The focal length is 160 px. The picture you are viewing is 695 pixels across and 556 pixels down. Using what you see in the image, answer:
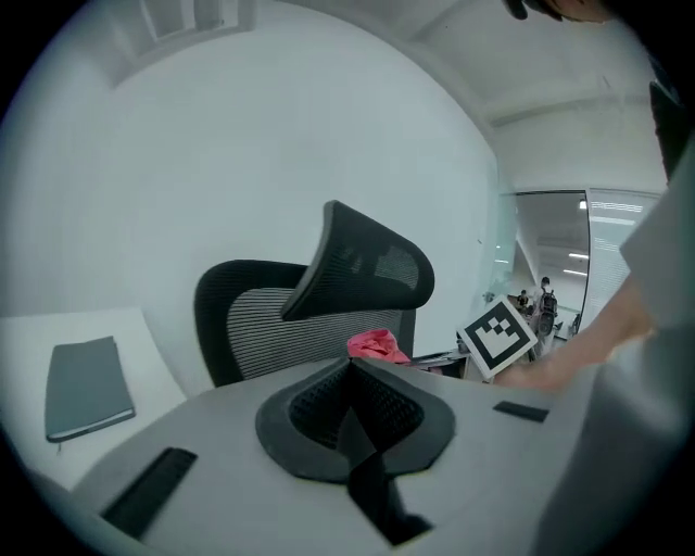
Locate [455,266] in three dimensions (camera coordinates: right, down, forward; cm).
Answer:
(68.5, -6.9, 94.9)

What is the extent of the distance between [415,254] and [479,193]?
4.200 ft

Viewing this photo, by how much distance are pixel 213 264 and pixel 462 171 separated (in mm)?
1472

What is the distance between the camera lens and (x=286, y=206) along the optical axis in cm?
48.4

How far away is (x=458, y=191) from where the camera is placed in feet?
2.912

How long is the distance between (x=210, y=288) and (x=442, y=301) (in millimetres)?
1073

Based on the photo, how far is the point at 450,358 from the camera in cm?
16.1

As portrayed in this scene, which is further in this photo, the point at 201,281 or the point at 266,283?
the point at 266,283

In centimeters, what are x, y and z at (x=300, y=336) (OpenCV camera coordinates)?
(-7.9, 9.5, 24.9)

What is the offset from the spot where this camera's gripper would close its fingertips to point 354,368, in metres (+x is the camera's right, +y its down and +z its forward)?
(-0.005, 0.004, -0.015)

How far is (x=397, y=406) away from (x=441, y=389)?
22mm

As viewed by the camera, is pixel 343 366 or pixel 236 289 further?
pixel 236 289

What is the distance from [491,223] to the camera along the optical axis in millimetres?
1180

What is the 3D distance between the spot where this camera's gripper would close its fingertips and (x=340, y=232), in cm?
12.8

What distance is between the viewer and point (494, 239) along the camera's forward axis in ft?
4.061

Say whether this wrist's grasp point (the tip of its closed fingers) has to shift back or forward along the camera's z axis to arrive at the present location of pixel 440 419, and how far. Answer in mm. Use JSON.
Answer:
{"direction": "back", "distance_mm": 67}

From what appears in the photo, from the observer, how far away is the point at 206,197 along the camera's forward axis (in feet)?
1.206

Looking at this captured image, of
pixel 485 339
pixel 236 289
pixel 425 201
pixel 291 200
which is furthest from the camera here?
pixel 425 201

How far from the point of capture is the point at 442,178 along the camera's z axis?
31.50 inches

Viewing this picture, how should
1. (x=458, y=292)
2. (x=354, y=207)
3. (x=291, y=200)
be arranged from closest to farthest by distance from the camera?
(x=291, y=200) → (x=354, y=207) → (x=458, y=292)

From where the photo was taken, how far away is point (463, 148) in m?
0.891

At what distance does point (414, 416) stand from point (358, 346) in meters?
0.187

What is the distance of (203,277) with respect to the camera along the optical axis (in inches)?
5.78

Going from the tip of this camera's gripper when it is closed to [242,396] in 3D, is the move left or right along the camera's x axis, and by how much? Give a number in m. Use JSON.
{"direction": "left", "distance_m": 0.055}

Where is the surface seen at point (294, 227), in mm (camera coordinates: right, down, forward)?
(-177, -162, 506)

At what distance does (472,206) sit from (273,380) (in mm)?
1446

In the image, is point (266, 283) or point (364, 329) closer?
point (266, 283)
